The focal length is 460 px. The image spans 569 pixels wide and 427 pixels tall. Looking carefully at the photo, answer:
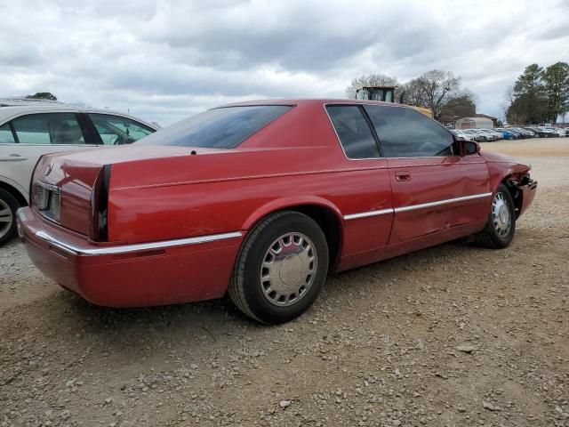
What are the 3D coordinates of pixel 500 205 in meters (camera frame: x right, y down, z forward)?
(2.12, -0.07, 4.47)

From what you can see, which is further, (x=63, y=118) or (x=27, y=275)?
(x=63, y=118)

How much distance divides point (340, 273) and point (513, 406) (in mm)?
1843

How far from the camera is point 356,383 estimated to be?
7.54 feet

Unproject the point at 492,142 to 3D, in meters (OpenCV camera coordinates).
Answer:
(21.62, -7.36, 47.56)

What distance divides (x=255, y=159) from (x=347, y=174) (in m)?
0.70

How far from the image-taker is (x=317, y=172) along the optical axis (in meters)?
2.93

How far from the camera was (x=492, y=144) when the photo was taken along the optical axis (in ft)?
139

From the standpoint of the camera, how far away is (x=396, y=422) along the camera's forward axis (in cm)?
204

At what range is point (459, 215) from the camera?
3.94 metres

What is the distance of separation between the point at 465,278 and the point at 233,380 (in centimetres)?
220

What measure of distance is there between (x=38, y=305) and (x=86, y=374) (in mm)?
1067

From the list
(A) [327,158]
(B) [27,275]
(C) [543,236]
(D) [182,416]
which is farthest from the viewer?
(C) [543,236]

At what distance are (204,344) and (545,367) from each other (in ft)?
6.11

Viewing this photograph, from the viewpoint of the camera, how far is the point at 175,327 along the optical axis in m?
2.85

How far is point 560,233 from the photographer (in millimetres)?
4953

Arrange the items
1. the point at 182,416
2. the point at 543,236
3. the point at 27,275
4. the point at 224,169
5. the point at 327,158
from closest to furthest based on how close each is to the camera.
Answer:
the point at 182,416 → the point at 224,169 → the point at 327,158 → the point at 27,275 → the point at 543,236

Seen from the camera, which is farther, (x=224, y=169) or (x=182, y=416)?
(x=224, y=169)

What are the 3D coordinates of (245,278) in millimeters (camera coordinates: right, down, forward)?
(-222, 376, 2625)

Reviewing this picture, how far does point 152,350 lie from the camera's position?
103 inches

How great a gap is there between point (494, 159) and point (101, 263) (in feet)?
12.3

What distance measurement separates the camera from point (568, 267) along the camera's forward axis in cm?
384
